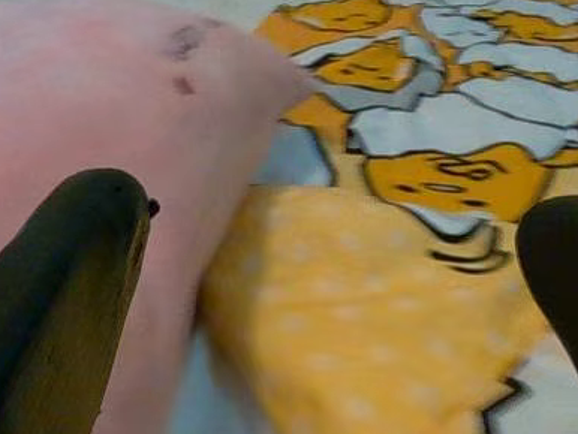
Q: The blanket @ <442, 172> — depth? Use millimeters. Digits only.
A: 463
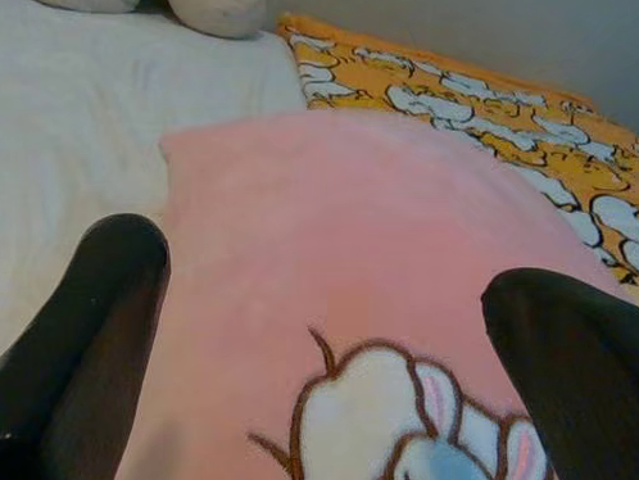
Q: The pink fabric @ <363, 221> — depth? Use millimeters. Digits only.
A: 227
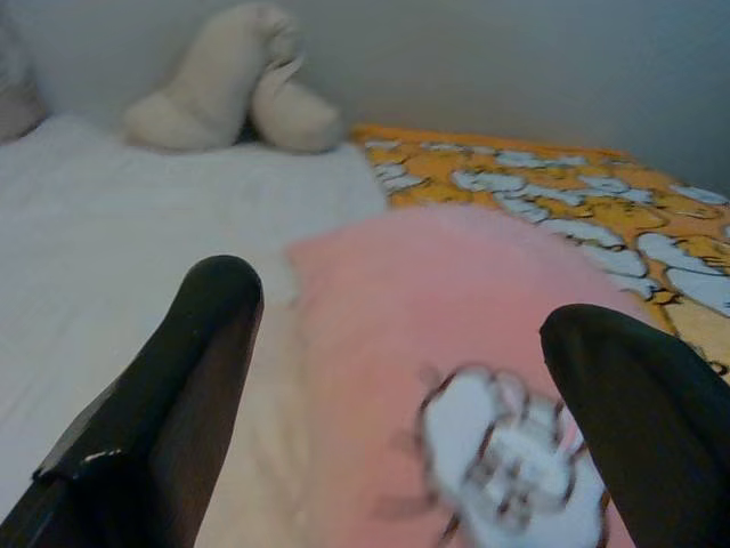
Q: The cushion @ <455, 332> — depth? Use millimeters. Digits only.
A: 243
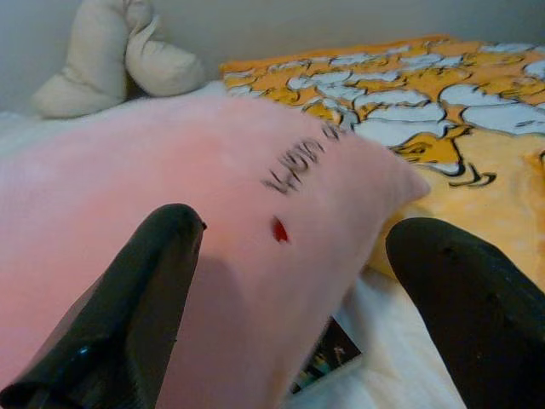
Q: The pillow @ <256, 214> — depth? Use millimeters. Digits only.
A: 147
